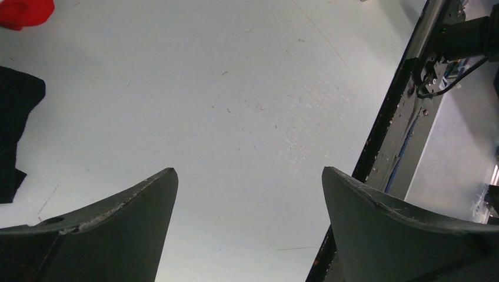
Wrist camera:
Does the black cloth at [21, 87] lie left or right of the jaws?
Left
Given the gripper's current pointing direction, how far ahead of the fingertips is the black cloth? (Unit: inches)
1.8 inches
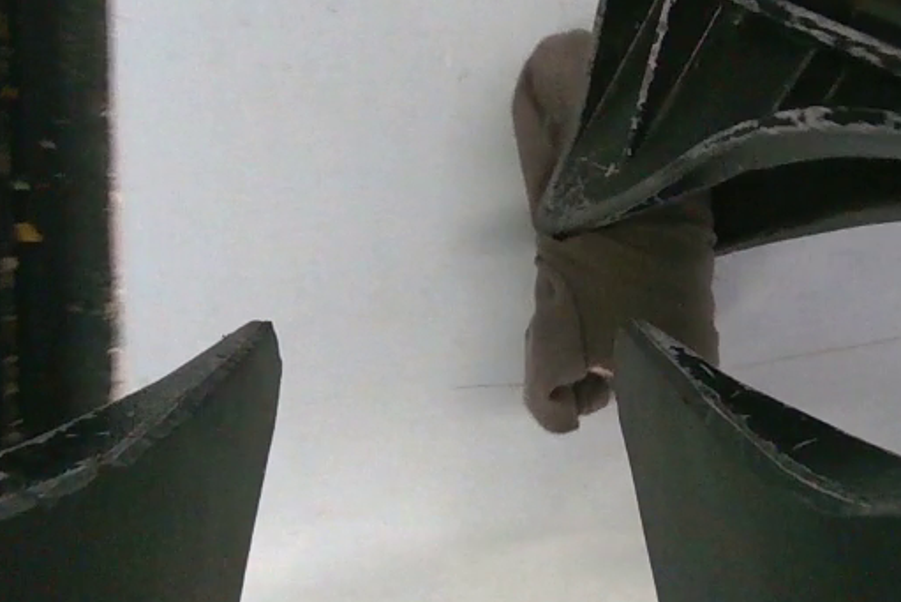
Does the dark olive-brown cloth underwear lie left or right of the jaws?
Right
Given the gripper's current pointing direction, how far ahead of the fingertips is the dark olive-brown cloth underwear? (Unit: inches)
1.5 inches
